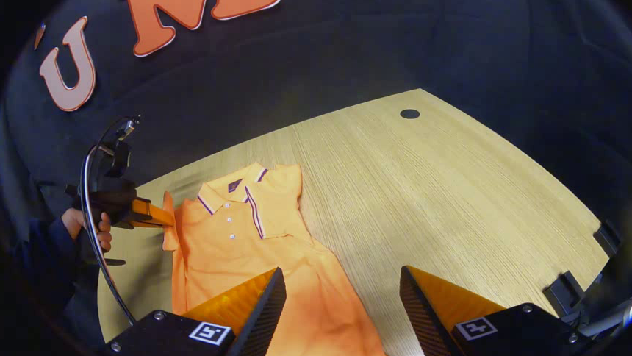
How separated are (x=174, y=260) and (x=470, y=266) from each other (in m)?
0.480

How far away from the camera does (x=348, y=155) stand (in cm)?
47.5

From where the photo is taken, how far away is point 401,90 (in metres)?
0.616

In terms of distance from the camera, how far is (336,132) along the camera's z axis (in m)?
0.551

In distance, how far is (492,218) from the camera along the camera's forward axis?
27.5cm

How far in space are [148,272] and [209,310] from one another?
42.2 centimetres

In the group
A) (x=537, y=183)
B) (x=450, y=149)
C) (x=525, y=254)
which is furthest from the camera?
(x=450, y=149)

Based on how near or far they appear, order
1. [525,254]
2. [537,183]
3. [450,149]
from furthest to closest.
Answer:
[450,149]
[537,183]
[525,254]

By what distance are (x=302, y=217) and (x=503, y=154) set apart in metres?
0.413

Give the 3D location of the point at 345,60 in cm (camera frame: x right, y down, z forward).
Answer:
(6.8, -32.7, 51.1)

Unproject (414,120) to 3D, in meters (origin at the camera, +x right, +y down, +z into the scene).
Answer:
(0.232, -0.154, 0.512)

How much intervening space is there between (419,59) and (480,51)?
9.28 inches

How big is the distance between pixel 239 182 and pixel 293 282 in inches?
11.45

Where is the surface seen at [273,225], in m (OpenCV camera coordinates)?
(-0.069, 0.086, 0.369)

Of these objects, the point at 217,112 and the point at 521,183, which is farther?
the point at 217,112

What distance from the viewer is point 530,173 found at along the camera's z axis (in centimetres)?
30.1

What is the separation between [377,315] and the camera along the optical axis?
0.760 feet

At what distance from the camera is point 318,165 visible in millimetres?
473

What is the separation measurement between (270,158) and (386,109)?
1.098ft

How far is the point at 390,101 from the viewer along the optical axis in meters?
0.612

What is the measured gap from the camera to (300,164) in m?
0.493

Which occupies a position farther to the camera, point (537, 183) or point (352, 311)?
point (537, 183)

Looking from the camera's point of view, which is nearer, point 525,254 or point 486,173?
point 525,254
